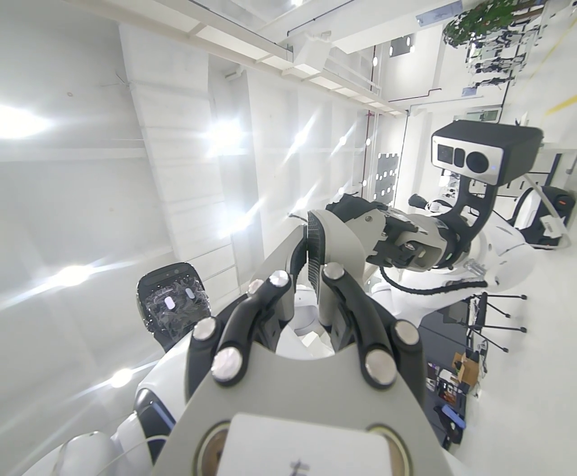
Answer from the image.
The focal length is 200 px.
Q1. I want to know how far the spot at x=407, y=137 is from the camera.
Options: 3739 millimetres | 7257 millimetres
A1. 7257 millimetres

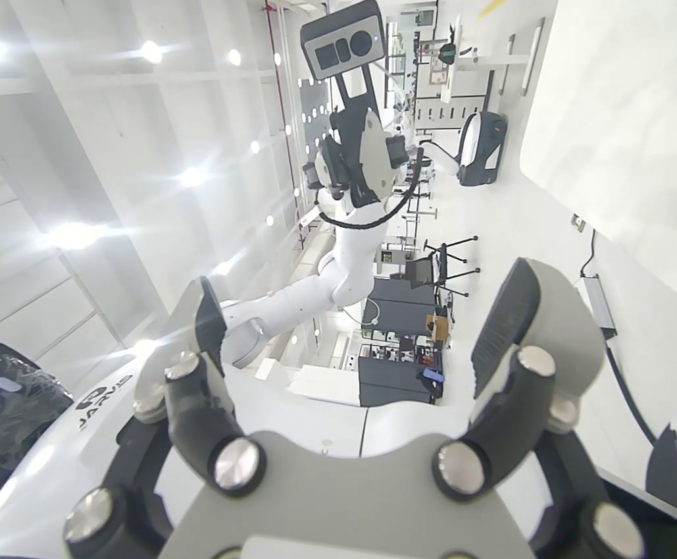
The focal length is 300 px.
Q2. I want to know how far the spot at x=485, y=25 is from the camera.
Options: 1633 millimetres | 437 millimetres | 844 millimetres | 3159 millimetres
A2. 3159 millimetres

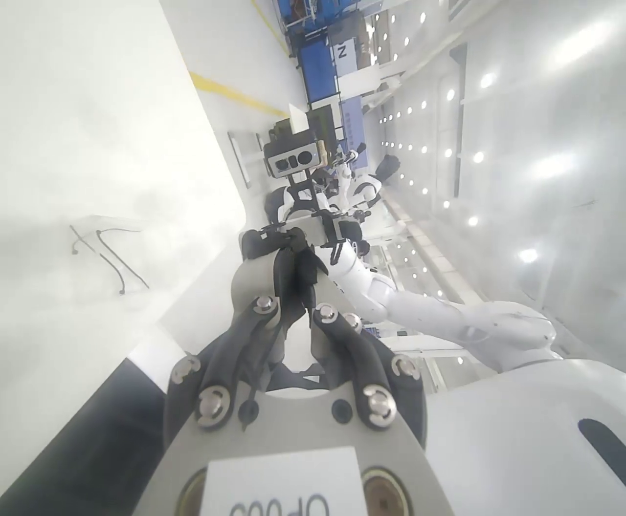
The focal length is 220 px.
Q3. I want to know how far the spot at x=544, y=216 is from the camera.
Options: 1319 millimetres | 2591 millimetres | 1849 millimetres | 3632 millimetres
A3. 3632 millimetres

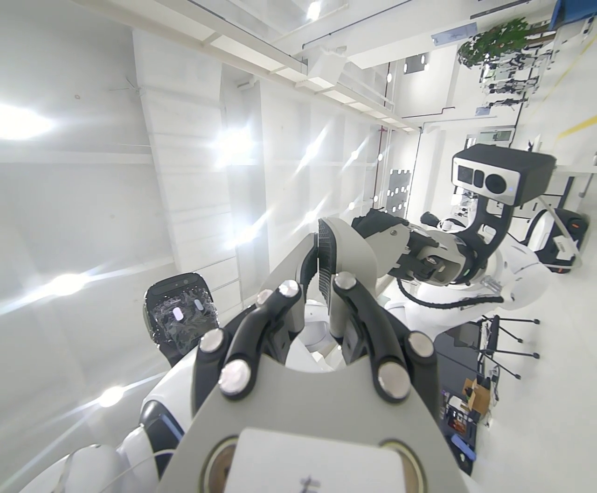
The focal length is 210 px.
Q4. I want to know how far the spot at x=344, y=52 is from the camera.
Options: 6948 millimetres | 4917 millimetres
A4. 4917 millimetres

